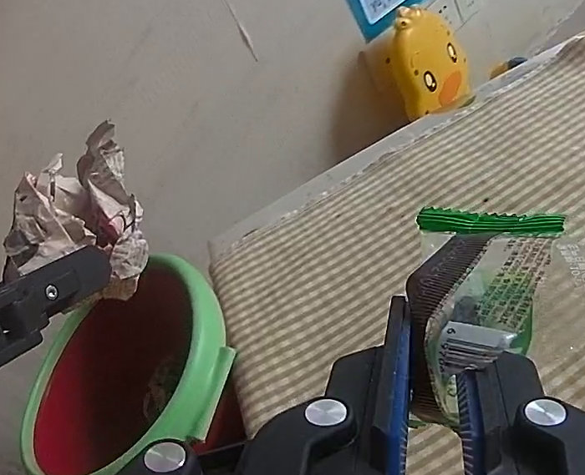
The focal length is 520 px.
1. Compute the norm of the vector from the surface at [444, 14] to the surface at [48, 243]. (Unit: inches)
Just about 35.4 inches.
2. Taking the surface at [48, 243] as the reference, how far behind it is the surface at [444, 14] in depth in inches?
Something like 27.2 inches.
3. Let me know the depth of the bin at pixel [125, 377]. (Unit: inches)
Somewhere near 21.3 inches.
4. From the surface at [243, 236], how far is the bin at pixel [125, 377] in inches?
That's roughly 8.6 inches.
